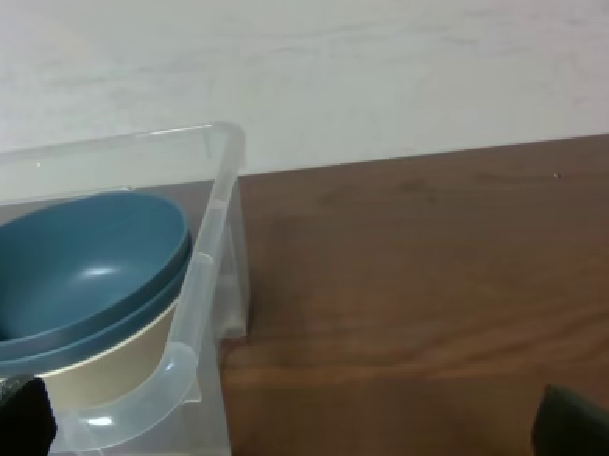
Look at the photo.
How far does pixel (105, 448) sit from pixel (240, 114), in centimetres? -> 47.3 cm.
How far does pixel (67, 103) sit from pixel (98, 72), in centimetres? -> 5.6 cm.
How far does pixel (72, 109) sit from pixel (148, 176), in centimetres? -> 25.4 cm.
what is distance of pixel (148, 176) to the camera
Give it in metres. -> 0.390 m.
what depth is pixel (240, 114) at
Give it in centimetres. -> 57.8 cm.
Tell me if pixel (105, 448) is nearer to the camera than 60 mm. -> No.
